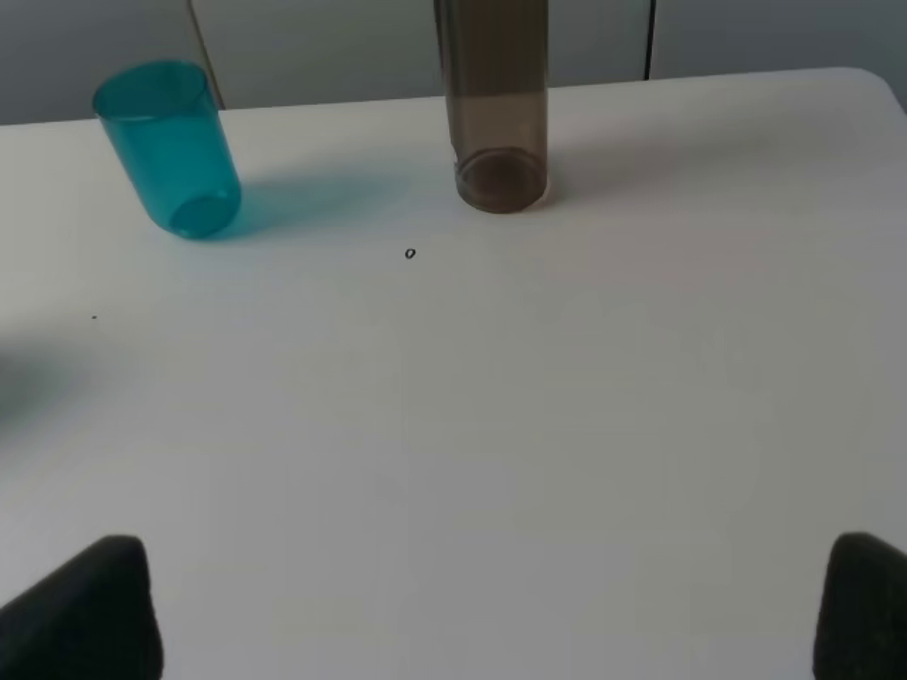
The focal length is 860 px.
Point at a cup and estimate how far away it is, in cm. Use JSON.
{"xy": [156, 109], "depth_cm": 52.5}
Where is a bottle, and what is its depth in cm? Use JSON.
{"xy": [492, 41], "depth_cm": 45.9}
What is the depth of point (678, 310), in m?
0.485
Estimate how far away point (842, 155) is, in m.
0.569
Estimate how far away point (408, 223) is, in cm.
55.6
